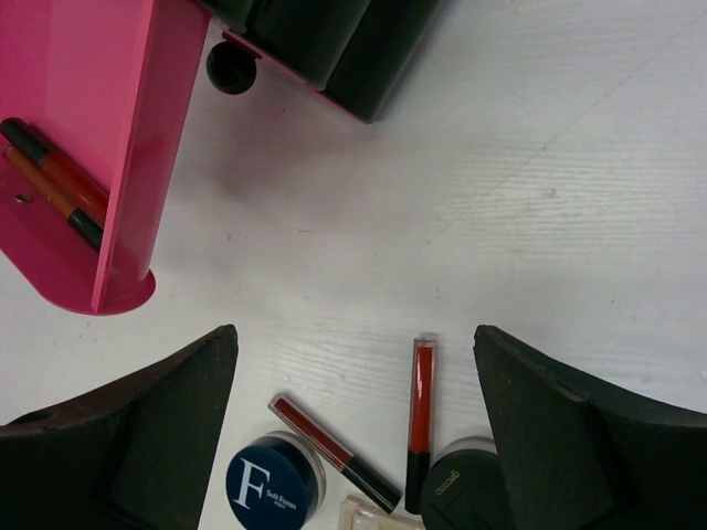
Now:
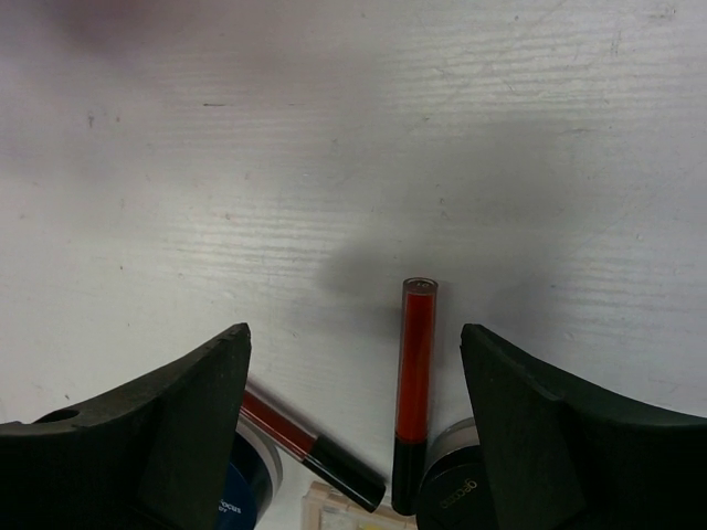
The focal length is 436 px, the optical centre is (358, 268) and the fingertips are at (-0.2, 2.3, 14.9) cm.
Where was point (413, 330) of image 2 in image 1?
[420, 371]
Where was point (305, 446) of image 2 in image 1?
[344, 460]
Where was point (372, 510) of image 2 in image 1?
[390, 512]
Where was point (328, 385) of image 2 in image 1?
[363, 415]
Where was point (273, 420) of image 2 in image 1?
[322, 440]
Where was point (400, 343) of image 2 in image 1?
[412, 380]
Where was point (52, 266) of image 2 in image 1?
[184, 328]
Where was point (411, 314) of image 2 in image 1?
[419, 359]
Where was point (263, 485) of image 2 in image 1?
[313, 489]
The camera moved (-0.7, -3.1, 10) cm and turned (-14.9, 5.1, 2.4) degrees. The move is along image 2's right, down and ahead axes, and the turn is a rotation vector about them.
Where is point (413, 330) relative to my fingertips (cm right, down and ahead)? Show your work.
In image 1: (420, 371)
Lens distortion: small
With the camera's turn undone = (420, 371) rotated by (14.9, -5.1, -2.4) degrees = (381, 254)
Parallax in y = 254 - 330 = -76 px
Pixels from centre = 254 - 268 = -14 px
Depth = (focal length · move down - pixels from centre · move ahead) / parallax = (436 · (-3.1) - (-14) · 10) / (-76) = (-1351.6 - (-140)) / (-76) = -1211.6 / (-76) = 15.9 cm
Right of the camera = (x - centre x) · depth / focal length = (413 - 358) · 15.9 / 436 = 2.0 cm
Down from the camera = (y - centre y) · depth / focal length = (330 - 268) · 15.9 / 436 = 2.3 cm
Offset = (right, down, depth) - fingertips = (2.0, 2.3, 15.9) - (-0.2, 2.3, 14.9) = (2.2, 0.0, 1.0) cm
Between the fingers? maybe
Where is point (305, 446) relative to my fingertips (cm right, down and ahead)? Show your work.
In image 1: (344, 460)
Lens distortion: small
With the camera's turn undone = (344, 460) rotated by (14.9, -5.1, -2.4) degrees = (312, 338)
Parallax in y = 338 - 446 = -108 px
Pixels from centre = 338 - 268 = 70 px
Depth = (focal length · move down - pixels from centre · move ahead) / parallax = (436 · (-3.1) - 70 · 10) / (-108) = (-1351.6 - 700) / (-108) = -2051.6 / (-108) = 19.0 cm
Right of the camera = (x - centre x) · depth / focal length = (305 - 358) · 19.0 / 436 = -2.3 cm
Down from the camera = (y - centre y) · depth / focal length = (446 - 268) · 19.0 / 436 = 7.8 cm
Offset = (right, down, depth) - fingertips = (-2.3, 7.8, 19.0) - (-0.2, 2.3, 14.9) = (-2.1, 5.5, 4.1) cm
Between the fingers? no
